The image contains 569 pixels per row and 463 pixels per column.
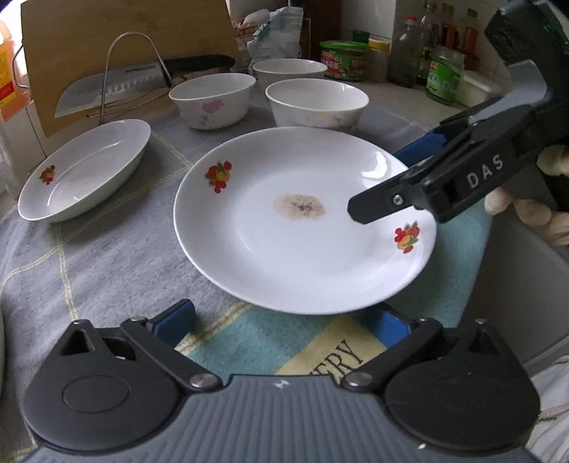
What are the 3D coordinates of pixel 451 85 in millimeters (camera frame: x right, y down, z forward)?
(330, -297, 380)

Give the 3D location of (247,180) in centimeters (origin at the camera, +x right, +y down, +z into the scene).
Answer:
(-2.9, -4.7, 21.4)

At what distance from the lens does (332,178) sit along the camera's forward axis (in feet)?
0.715

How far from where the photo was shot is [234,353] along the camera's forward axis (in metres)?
0.129

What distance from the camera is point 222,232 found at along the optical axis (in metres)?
0.177

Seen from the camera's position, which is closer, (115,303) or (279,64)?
(115,303)

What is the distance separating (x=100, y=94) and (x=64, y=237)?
0.212 metres

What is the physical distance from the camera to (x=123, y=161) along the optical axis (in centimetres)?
24.8

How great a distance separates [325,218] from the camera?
0.191m

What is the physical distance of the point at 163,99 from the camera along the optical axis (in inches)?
14.87

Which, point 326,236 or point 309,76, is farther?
point 309,76

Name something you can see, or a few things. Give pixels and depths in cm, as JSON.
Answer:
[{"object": "grey checked cloth", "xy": [107, 256], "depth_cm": 17.3}, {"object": "white round plate", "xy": [302, 228], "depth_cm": 18.6}]

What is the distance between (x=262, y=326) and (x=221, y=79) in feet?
1.039

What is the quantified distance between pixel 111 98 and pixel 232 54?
214mm

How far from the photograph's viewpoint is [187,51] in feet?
1.038

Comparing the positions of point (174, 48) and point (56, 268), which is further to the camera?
point (174, 48)

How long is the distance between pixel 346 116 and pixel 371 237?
0.116m

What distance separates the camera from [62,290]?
0.490 ft
